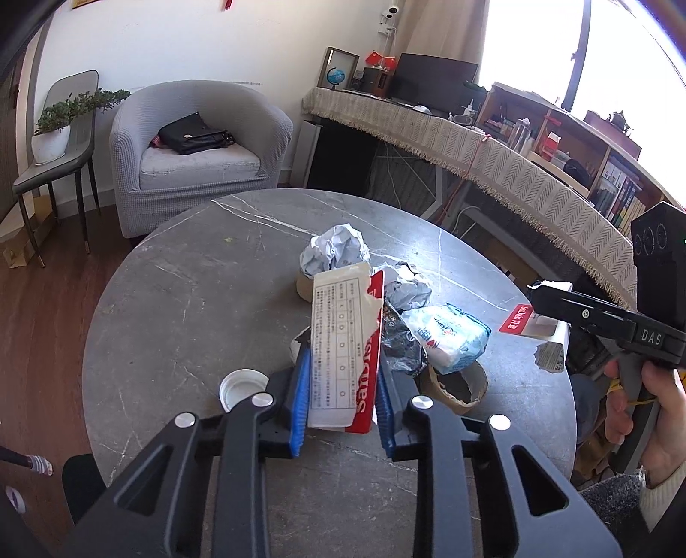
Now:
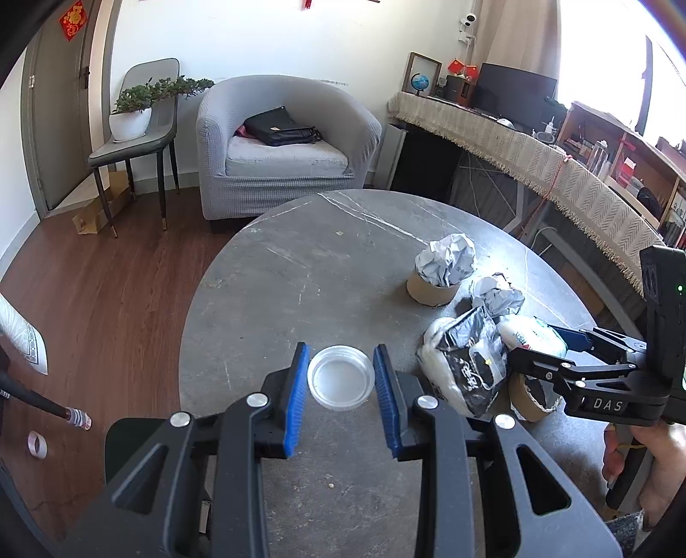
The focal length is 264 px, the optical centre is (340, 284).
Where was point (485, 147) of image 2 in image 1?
[400, 134]
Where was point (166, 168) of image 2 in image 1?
[85, 188]
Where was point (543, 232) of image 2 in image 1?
[466, 212]
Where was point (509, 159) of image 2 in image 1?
[425, 144]
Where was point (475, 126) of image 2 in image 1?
[390, 115]
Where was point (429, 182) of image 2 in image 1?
[346, 175]
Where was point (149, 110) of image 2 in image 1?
[68, 128]
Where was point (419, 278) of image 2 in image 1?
[305, 277]
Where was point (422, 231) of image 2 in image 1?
[319, 226]
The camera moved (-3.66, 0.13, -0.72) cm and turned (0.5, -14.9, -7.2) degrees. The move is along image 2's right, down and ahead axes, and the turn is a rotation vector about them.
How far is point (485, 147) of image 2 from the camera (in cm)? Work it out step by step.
Match in image 1: (400, 134)
Lens distortion: too large to triangulate
Depth ≈ 86.6 cm
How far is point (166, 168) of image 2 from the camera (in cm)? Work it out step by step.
Match in image 1: (85, 188)
Lens distortion: too large to triangulate
Depth ≈ 118.2 cm
